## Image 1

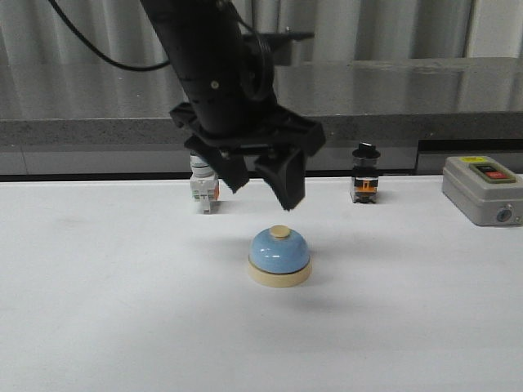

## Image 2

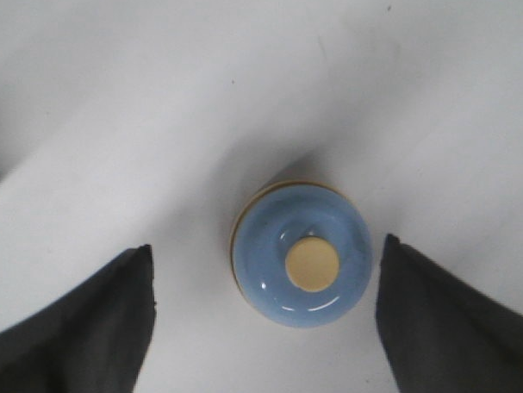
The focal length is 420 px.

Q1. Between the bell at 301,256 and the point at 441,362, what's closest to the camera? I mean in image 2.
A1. The point at 441,362.

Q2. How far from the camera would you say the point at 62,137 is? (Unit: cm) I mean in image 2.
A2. 19.5 centimetres.

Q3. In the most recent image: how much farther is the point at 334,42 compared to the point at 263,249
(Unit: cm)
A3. 2.8 centimetres.

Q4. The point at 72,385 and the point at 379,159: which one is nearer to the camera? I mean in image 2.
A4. The point at 72,385.

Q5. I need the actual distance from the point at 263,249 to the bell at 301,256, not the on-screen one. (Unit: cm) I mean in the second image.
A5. 1.6 centimetres.

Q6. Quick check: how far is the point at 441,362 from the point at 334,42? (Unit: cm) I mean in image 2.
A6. 15.3 centimetres.

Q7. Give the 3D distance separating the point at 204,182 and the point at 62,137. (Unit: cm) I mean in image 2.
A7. 6.8 centimetres.

